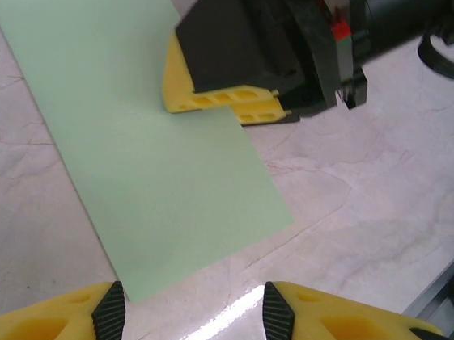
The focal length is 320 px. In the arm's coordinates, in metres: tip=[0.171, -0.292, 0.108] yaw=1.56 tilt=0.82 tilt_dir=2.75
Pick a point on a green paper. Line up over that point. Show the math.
Green paper: pixel (177, 191)
Going straight down, the gripper lands at: (129, 287)
Error right in the image ≈ 0.026 m
Error up in the image ≈ 0.056 m
Image right, in the arm's axes = (cos(yaw), sin(yaw)) = (cos(1.56), sin(1.56)) = (0.011, 1.000)
Image up, in the arm's axes = (-sin(yaw), cos(yaw)) = (-1.000, 0.011)
Move = error right · image right + error up · image up = 0.026 · (0.011, 1.000) + 0.056 · (-1.000, 0.011) = (-0.056, 0.027) m
New position = tip + move = (0.171, -0.292) + (-0.056, 0.027) = (0.115, -0.265) m
Length of the move = √((-0.056)² + 0.027²) = 0.062 m
Lined up before moving (within 0.02 m)? 0.062 ≥ 0.02, so no
